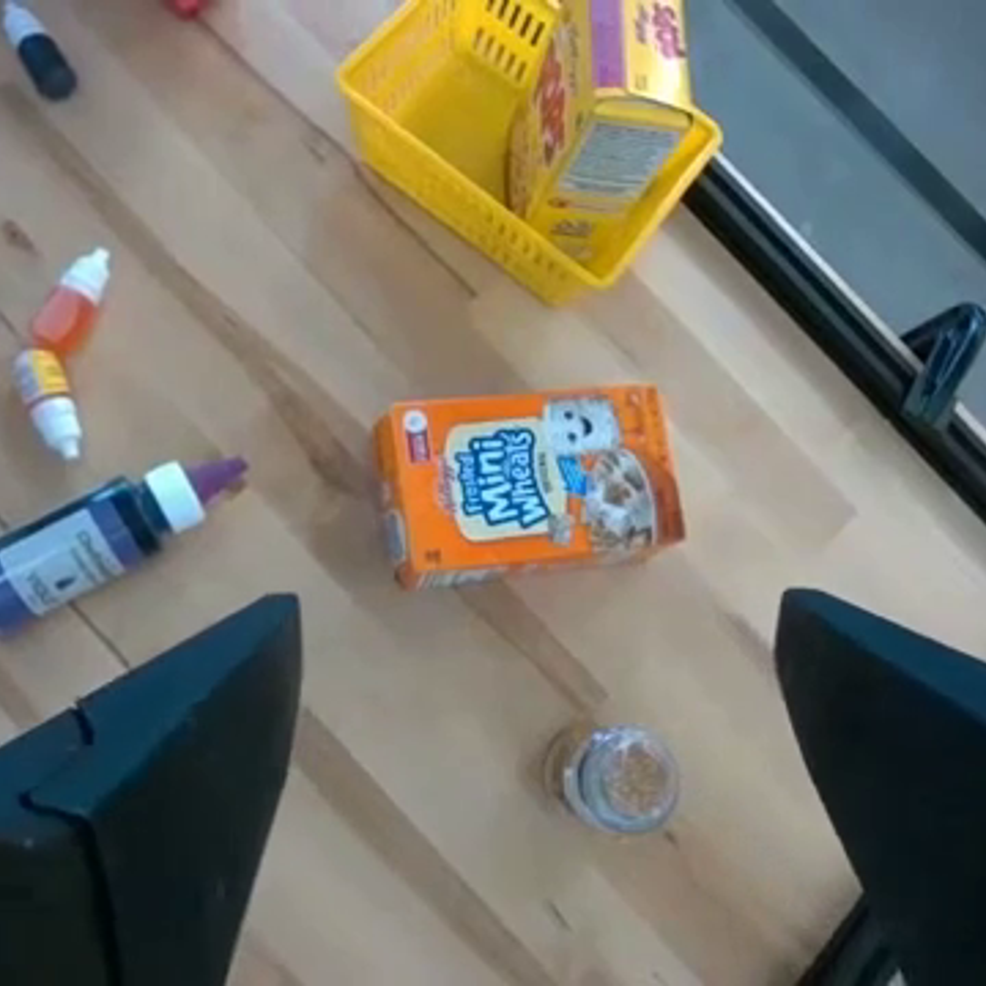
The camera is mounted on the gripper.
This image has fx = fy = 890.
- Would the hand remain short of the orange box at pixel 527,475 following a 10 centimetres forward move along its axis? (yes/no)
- yes
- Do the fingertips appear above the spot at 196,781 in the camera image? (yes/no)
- yes
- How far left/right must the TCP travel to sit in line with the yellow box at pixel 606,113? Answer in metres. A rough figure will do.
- right: 0.04 metres
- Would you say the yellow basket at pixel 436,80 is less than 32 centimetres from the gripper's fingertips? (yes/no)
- no
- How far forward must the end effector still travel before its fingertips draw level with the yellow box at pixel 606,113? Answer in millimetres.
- 264 millimetres
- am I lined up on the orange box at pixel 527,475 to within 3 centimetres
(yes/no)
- no
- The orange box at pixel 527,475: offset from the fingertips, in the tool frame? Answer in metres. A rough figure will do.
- right: 0.01 metres; down: 0.07 metres; forward: 0.26 metres
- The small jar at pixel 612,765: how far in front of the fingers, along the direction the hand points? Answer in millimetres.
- 182 millimetres
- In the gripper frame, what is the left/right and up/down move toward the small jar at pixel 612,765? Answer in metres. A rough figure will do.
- right: 0.04 metres; down: 0.16 metres
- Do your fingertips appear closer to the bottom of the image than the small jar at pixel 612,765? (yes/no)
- no
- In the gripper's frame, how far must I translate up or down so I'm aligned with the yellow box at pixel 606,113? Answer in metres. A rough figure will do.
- up: 0.07 metres
